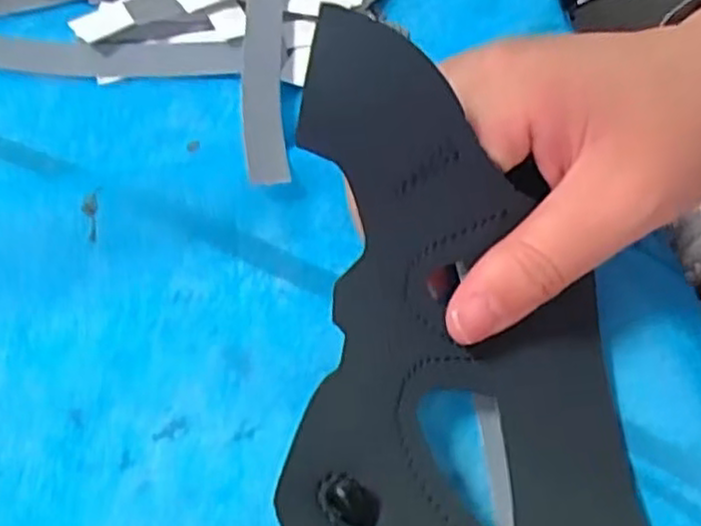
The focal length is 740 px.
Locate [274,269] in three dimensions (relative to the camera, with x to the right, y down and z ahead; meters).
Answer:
(-0.024, 0.002, 0.235)

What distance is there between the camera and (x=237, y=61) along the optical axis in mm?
271

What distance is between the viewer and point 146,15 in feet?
0.894

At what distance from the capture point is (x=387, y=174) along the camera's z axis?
19.6cm

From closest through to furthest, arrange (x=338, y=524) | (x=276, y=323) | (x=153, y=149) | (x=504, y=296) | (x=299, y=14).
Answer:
1. (x=338, y=524)
2. (x=504, y=296)
3. (x=276, y=323)
4. (x=153, y=149)
5. (x=299, y=14)

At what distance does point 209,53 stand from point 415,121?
0.115m

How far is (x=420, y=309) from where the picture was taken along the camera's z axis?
0.203 meters

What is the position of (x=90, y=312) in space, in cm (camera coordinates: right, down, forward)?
(-7.7, 1.5, 22.3)

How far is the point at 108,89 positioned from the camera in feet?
0.883

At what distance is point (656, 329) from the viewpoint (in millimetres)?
222

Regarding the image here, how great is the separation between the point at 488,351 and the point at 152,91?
6.06 inches

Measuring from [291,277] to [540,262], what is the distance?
7.9 cm

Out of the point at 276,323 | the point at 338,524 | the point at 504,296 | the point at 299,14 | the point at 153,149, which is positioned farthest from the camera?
the point at 299,14

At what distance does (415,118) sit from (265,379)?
3.35 inches

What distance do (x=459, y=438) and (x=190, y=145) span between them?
132 millimetres

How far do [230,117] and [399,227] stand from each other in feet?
0.307

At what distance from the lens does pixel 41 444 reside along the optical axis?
204 mm

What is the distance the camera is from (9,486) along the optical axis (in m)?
0.197

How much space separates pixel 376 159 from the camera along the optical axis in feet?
0.637

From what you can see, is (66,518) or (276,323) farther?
(276,323)

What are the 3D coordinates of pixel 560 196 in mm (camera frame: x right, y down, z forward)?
(57, -18, 199)

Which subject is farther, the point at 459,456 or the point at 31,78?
the point at 31,78
